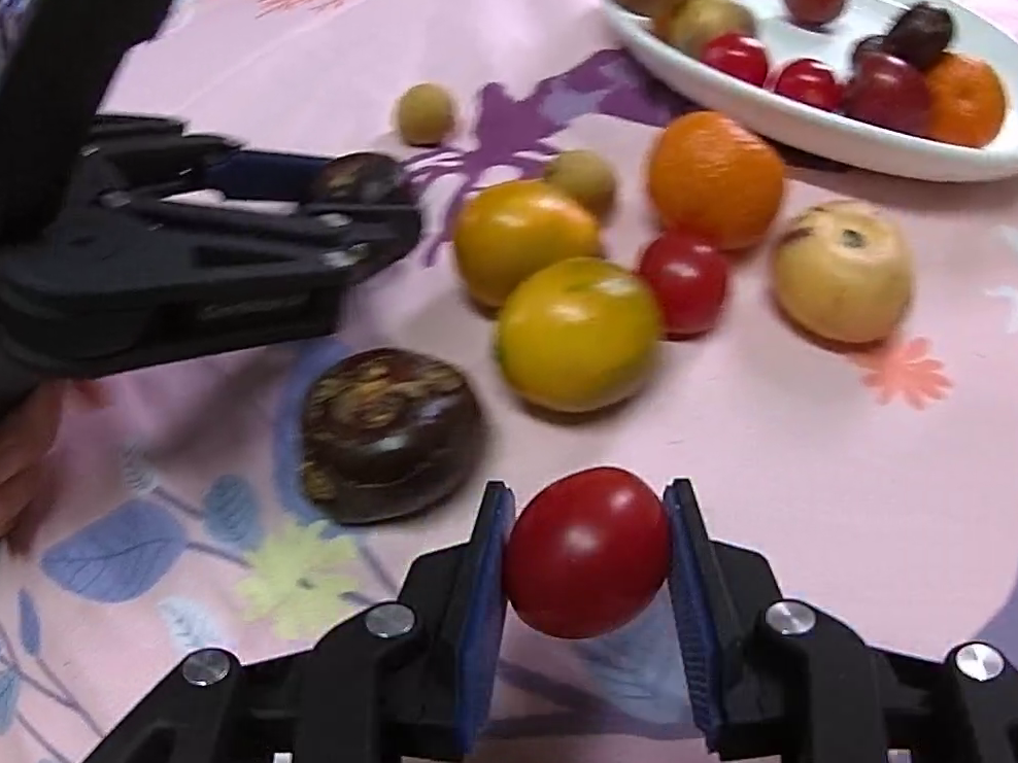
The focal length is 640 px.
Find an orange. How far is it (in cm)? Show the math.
Position in the image: (712, 176)
Endpoints: (650, 153), (779, 204)
Size in the image = sqrt((779 - 650)**2 + (204 - 153)**2) = 139 px
Physical size ~ 4.3 cm
Distance = focal length * physical size / size in the image = 640 * 4.3 / 139 = 19.8 cm
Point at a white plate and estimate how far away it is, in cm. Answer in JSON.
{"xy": [941, 162], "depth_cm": 20.2}
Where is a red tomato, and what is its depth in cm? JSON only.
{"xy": [586, 557], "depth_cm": 9.7}
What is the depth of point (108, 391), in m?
0.165
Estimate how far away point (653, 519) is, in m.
0.104
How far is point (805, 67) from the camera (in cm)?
22.8
